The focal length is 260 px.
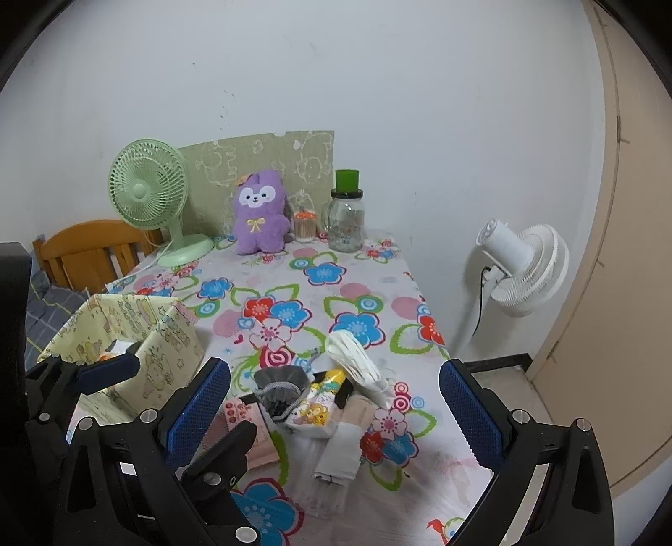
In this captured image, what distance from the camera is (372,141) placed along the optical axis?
1.951 feet

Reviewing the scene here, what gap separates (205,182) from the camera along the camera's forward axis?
636 mm

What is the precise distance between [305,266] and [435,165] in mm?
455

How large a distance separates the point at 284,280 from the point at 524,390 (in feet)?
4.311

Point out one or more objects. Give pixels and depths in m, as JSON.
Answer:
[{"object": "grey drawstring pouch", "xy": [279, 389], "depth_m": 0.247}, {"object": "cartoon tissue pack", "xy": [314, 410], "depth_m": 0.226}, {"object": "yellow fabric box", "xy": [167, 336], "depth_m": 0.244}, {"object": "pale folded cloth", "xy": [340, 454], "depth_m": 0.193}, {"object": "pink packet", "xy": [262, 442], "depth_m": 0.220}]

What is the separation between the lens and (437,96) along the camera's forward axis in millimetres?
512

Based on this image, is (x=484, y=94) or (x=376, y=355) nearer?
(x=376, y=355)

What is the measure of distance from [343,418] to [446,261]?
2.270 ft

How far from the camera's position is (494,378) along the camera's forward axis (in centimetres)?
108.8

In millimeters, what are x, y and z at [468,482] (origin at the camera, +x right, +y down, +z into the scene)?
(134, 194, 176)

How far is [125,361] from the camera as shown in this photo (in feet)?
0.435

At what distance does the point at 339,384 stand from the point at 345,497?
11.6 centimetres

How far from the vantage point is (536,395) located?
37.55 inches

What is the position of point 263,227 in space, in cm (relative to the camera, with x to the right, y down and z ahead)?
(-16.3, -14.1, 57.6)

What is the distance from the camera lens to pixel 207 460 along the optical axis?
0.079 meters

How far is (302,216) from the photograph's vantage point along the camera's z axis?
0.595m

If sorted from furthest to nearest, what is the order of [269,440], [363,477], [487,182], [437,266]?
[437,266] > [487,182] > [269,440] > [363,477]
